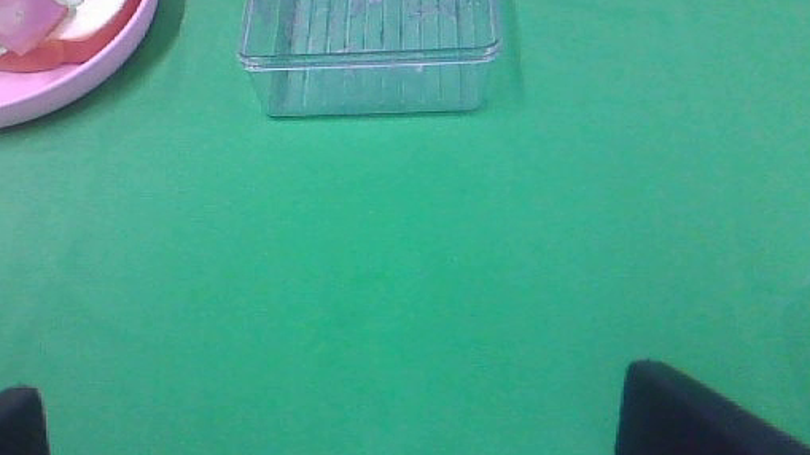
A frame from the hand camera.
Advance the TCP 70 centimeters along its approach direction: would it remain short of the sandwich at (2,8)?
no
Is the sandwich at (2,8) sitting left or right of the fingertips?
left
